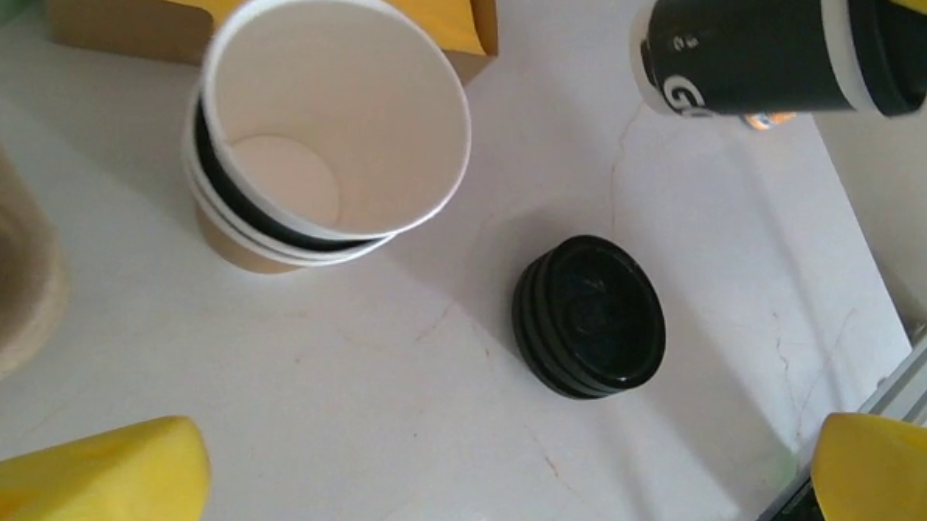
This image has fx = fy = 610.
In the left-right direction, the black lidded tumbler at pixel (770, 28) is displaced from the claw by 10.4 centimetres to the right.
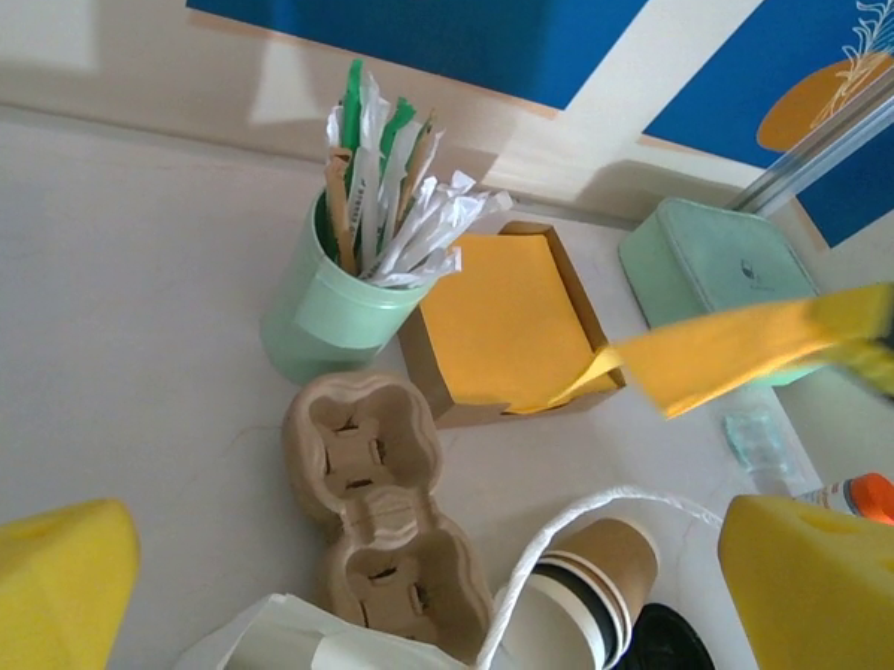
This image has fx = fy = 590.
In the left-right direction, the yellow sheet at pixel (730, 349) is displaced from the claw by 17.3 centimetres to the right.
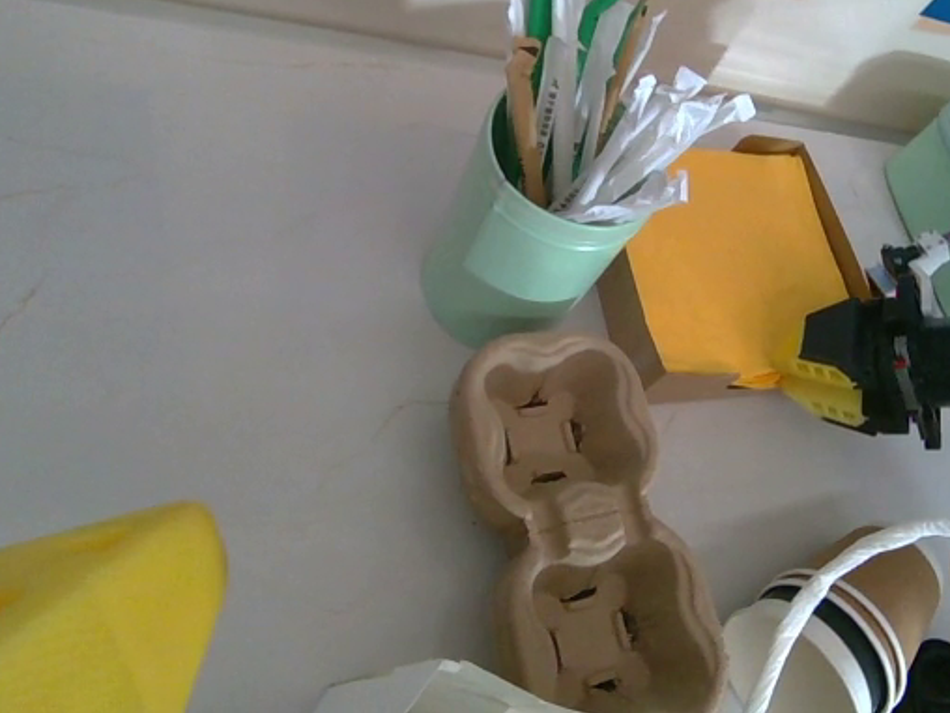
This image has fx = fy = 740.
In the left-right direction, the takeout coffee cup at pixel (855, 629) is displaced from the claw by 14.6 centimetres to the right.
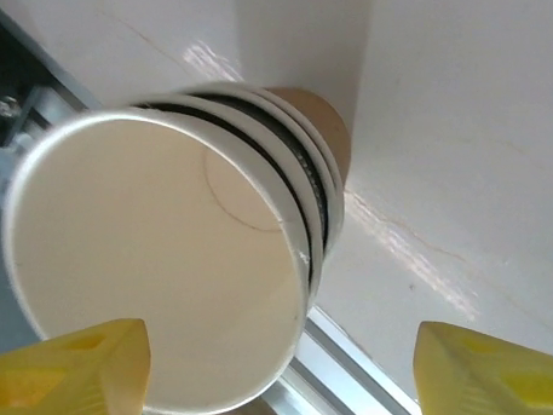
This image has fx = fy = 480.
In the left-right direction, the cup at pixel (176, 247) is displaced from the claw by 4.3 centimetres to the left.
